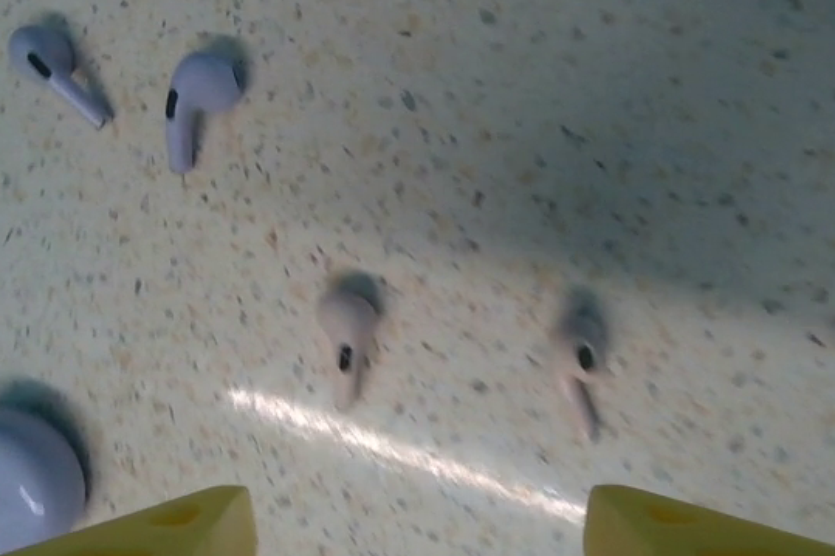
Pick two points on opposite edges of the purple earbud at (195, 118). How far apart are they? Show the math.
Physical size ≈ 3.3 cm
Edge pixels: (178, 173), (217, 55)
Size in the image = √((217 - 178)² + (173 - 55)²) = 124 px
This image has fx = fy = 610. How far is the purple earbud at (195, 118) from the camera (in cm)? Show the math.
Depth = focal length · physical size / size in the image = 610 · 3.3 / 124 = 16.2 cm
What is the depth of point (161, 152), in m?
0.169
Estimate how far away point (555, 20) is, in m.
0.138
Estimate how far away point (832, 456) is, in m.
0.139
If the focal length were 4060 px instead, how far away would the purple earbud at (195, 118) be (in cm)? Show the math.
Depth = focal length · physical size / size in the image = 4060 · 3.3 / 124 = 108.0 cm
